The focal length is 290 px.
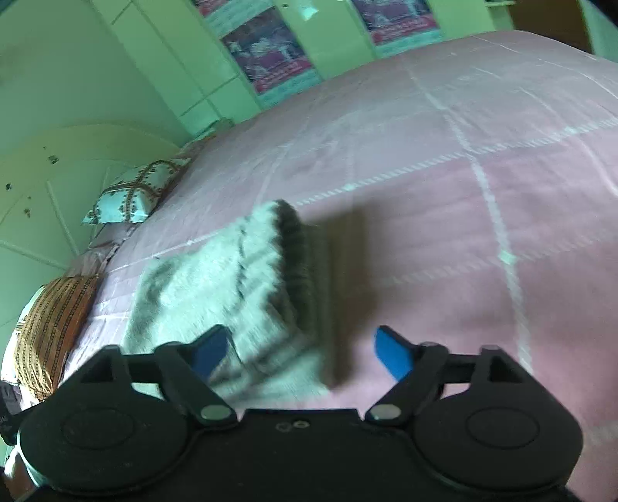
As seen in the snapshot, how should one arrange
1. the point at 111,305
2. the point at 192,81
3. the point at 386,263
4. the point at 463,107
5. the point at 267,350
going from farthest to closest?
the point at 192,81
the point at 111,305
the point at 463,107
the point at 386,263
the point at 267,350

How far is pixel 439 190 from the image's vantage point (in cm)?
26.7

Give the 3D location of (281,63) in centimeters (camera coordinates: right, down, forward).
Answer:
(-12.9, -115.5, 137.5)

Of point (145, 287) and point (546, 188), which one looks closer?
point (546, 188)

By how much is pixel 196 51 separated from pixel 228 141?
100.1 centimetres

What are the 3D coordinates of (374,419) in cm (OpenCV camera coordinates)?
(1.6, 3.5, 5.6)

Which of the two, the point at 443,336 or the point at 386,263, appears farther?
the point at 386,263

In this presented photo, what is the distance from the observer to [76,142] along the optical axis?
39.99 inches

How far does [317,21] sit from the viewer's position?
3.775 ft

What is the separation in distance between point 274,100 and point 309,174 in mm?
1433

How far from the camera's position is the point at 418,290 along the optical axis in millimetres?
212

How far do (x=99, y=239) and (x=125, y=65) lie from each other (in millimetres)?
1304

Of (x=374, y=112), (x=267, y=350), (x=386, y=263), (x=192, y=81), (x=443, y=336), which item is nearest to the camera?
(x=443, y=336)

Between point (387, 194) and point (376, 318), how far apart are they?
0.504 ft

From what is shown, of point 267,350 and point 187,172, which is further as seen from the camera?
point 187,172

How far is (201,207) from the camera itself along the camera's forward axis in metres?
0.61

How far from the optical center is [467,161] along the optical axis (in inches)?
10.61

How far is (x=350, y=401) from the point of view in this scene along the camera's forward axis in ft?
0.59

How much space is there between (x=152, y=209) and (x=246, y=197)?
56.9cm

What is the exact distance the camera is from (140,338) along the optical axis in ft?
1.09

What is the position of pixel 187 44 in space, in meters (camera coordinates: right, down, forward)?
(-0.723, -1.353, 1.292)

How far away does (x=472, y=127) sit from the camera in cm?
30.4

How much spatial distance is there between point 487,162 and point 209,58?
1.78m
